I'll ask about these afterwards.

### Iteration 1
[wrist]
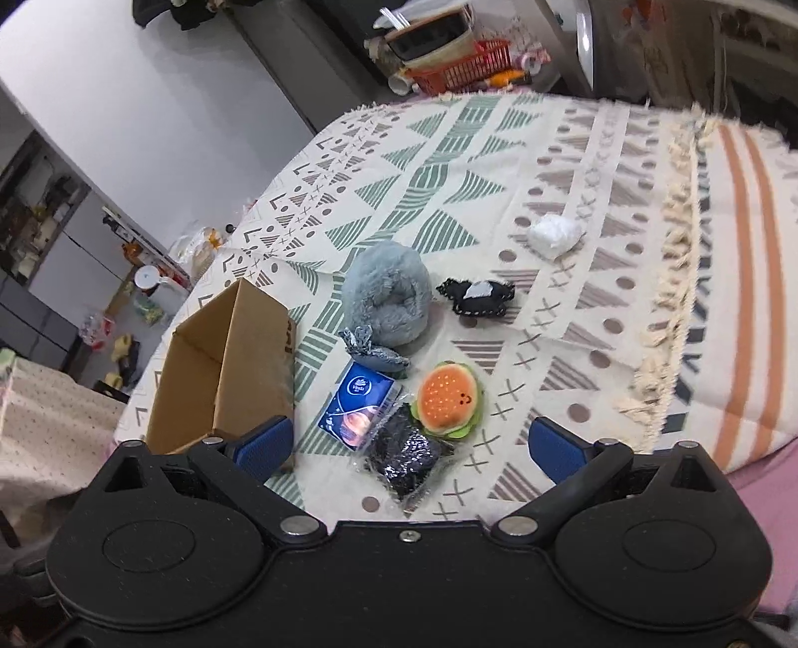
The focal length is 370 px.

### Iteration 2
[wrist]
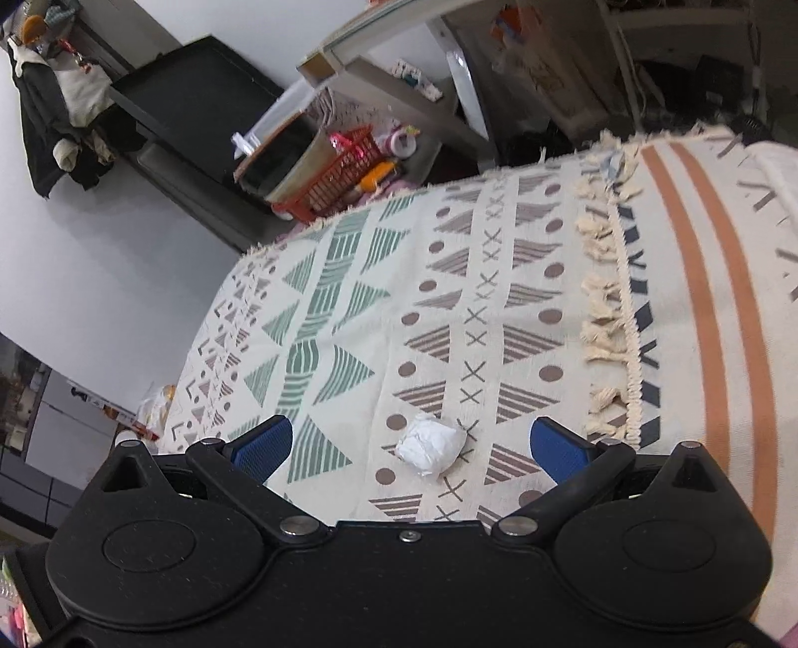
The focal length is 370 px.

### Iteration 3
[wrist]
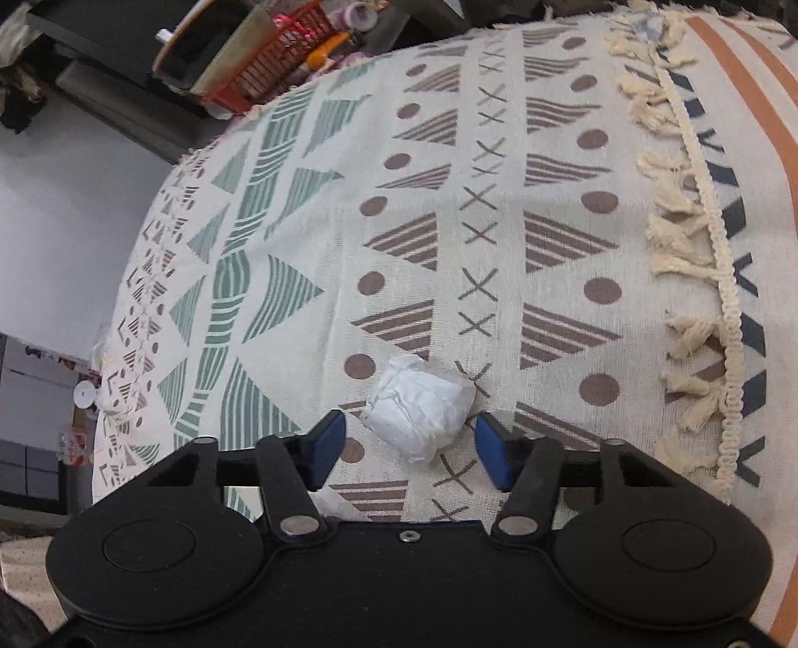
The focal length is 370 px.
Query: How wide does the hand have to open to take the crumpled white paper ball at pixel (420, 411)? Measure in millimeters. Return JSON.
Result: {"result_mm": 41}
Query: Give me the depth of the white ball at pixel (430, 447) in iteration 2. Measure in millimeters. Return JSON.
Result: {"result_mm": 241}
